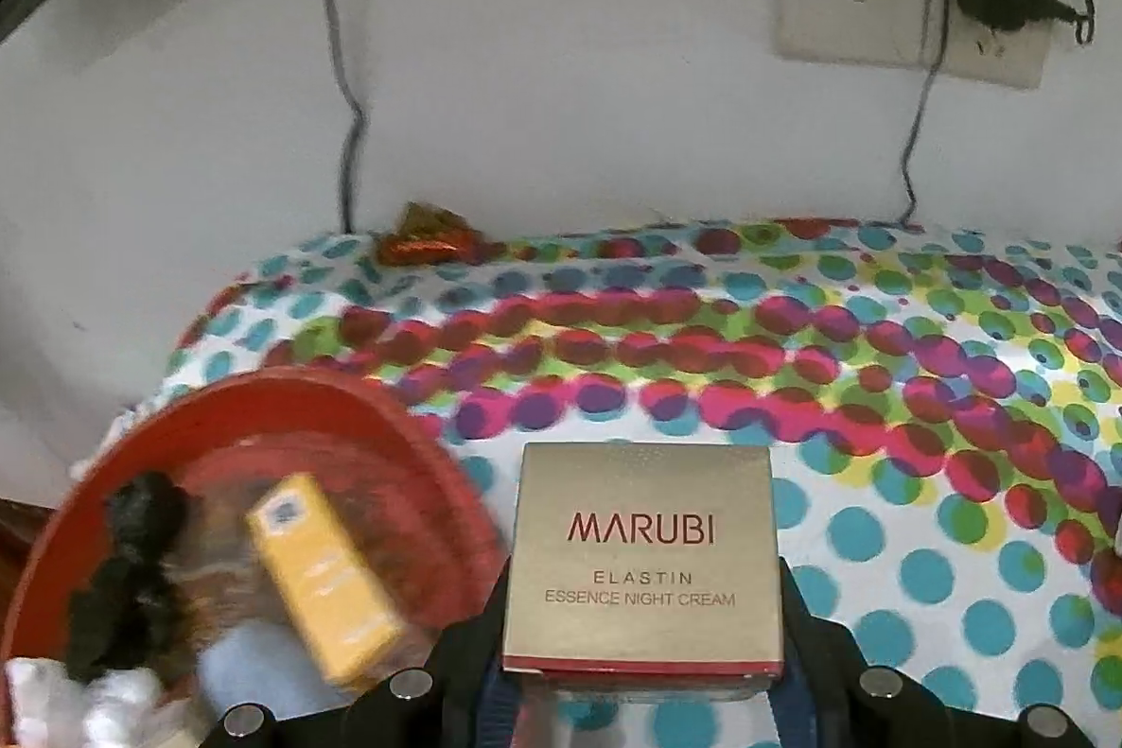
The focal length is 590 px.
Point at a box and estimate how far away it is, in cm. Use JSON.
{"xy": [645, 558], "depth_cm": 9.4}
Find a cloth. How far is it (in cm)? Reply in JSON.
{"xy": [934, 539], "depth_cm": 21.6}
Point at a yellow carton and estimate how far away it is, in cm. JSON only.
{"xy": [324, 586], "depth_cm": 16.6}
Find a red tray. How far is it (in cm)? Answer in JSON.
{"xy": [423, 435], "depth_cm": 22.0}
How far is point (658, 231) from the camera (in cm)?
35.7
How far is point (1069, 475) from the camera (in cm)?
22.6
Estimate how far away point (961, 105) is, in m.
0.279
